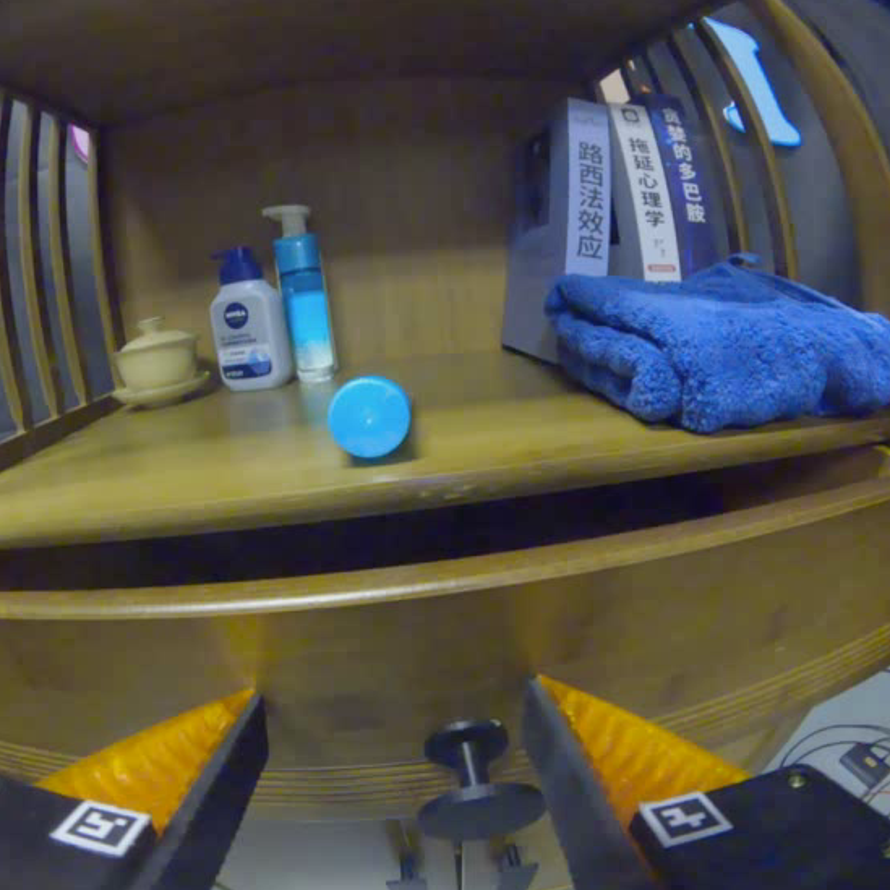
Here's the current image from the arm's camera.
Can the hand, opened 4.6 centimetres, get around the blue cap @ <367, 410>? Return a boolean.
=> True
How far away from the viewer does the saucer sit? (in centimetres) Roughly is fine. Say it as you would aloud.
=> Forty-two centimetres.
